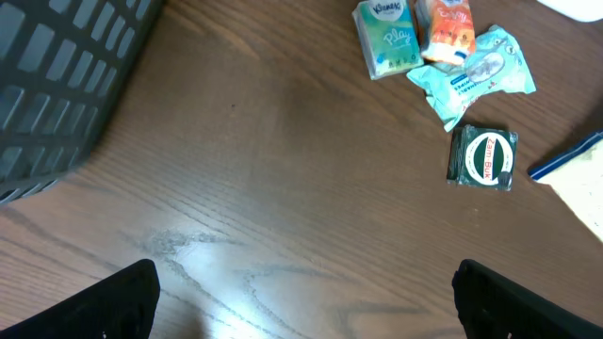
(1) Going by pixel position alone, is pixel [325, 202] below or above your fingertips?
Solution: above
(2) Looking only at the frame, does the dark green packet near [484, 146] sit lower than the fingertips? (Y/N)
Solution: N
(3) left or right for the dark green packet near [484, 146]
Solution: right
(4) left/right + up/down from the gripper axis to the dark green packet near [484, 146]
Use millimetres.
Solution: 192 millimetres to the right, 47 millimetres down
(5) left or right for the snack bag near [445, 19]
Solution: right
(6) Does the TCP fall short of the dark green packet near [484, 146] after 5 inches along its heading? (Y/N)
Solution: Y
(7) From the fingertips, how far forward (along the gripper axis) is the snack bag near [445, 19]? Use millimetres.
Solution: about 252 millimetres
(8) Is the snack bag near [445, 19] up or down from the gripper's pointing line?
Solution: up
